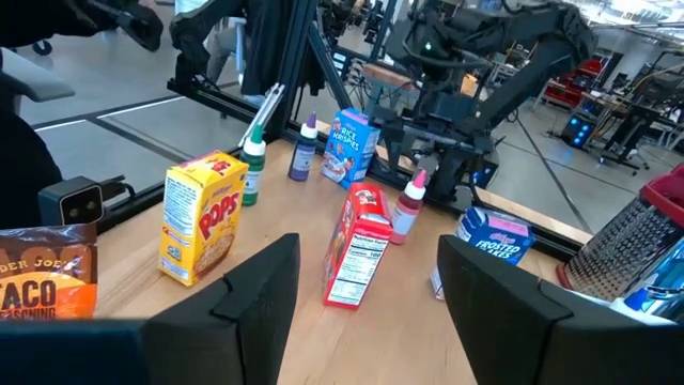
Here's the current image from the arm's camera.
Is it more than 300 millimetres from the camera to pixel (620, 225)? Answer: Yes
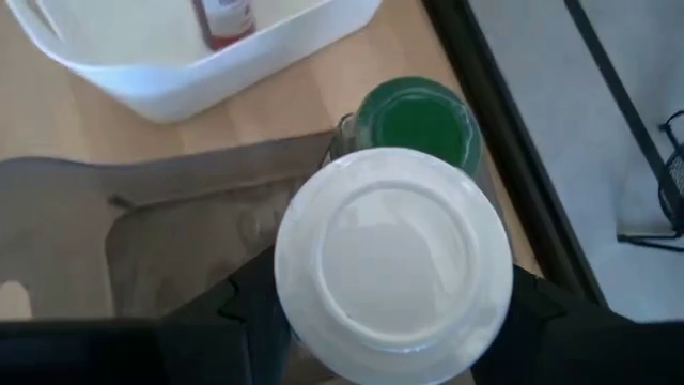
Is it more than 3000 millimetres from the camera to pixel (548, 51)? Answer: No
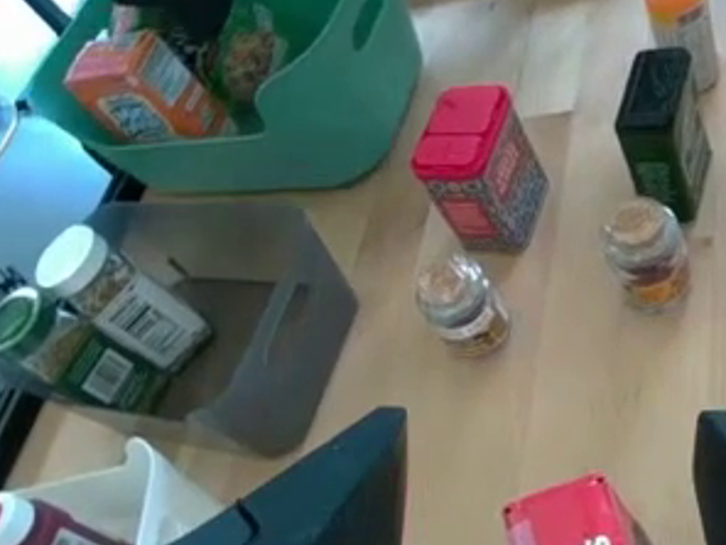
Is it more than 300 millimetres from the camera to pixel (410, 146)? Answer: Yes
